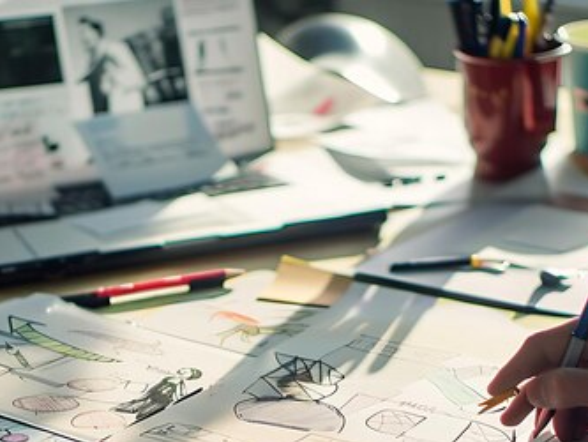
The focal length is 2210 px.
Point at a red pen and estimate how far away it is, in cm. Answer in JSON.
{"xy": [154, 287], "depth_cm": 156.8}
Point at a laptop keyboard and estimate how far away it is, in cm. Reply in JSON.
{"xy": [99, 200], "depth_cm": 175.5}
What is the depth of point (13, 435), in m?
1.350
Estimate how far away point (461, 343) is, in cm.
146.6
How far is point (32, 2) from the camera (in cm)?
178.0
